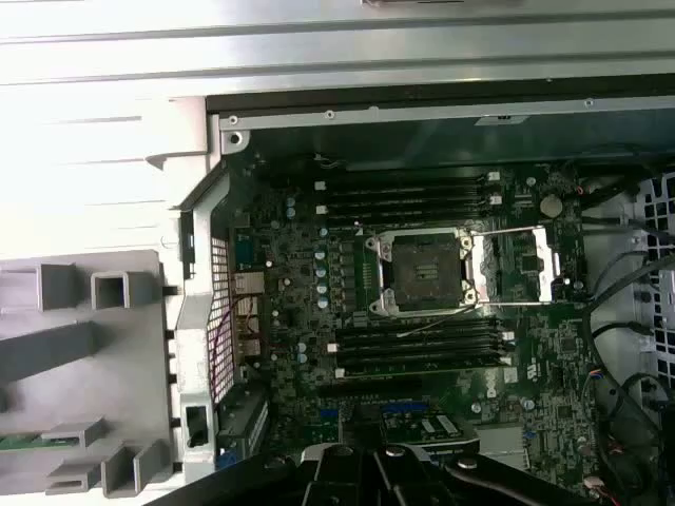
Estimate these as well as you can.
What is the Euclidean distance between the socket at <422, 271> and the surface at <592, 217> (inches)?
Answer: Approximately 6.7 inches.
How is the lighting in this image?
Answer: It is uneven, with the upper left washed out and the inside of the case fairly dark.
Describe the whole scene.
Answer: The camera looks down into an open metal computer case with a green circuit board inside. The board has a processor socket with a metal frame, banks of long dark slots above and below it, and black cables along the right side. To the left, outside the case, is a grey fixture holding some parts, and dark gripper parts show at the bottom edge.
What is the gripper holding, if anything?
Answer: Nothing that can be seen
